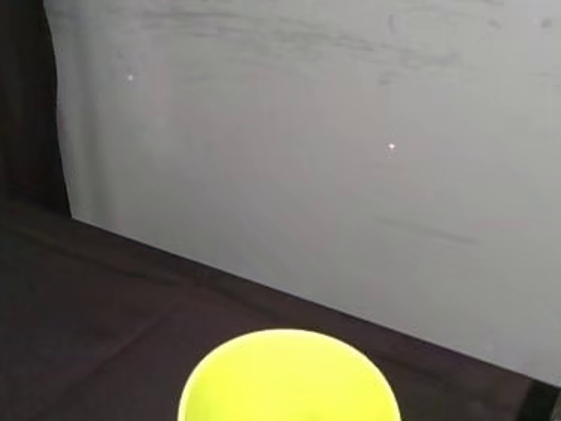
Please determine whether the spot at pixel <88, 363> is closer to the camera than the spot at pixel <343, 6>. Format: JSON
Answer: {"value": true}
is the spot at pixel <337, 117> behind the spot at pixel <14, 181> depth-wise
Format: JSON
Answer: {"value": false}
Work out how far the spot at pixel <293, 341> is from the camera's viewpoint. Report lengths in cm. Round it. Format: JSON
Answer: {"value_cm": 17}
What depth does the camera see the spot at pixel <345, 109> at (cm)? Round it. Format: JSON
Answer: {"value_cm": 68}
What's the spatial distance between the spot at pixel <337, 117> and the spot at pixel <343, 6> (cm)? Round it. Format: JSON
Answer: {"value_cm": 12}
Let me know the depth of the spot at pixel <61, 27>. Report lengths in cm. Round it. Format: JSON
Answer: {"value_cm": 88}
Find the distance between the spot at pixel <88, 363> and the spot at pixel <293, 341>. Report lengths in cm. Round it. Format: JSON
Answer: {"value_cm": 26}
